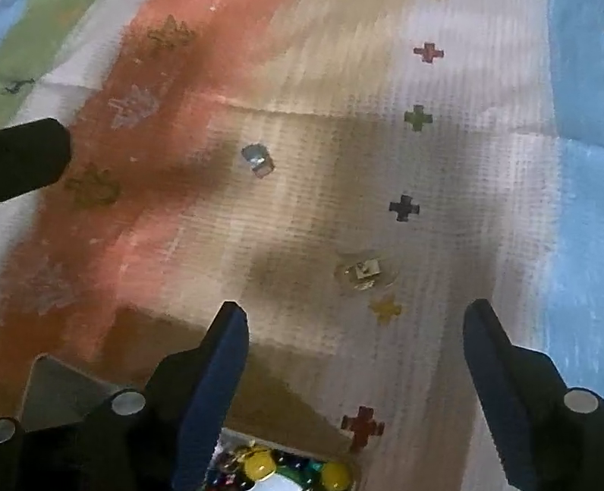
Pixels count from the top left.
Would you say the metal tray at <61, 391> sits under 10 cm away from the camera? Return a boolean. False
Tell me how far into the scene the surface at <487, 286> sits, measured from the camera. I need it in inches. Roughly 8.5 in from the viewpoint.
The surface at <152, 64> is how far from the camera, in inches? Around 12.2 in.
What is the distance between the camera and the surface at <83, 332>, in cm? 23.9 cm.
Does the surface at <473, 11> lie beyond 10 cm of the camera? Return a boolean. True
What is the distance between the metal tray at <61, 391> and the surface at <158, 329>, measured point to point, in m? I'd say 0.067 m.
